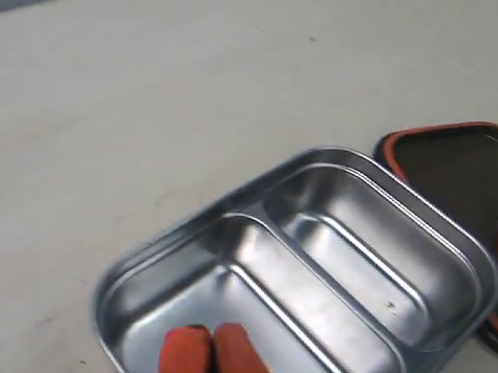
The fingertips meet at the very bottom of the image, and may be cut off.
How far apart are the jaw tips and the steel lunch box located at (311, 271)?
7.9 in

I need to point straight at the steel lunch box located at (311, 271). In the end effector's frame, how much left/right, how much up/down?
Right 2.4 in and down 2.4 in

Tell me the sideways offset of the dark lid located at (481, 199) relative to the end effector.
Right 8.9 in

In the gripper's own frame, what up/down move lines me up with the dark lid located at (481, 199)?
Down 2.2 in

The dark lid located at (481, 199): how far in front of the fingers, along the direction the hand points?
12.2 in

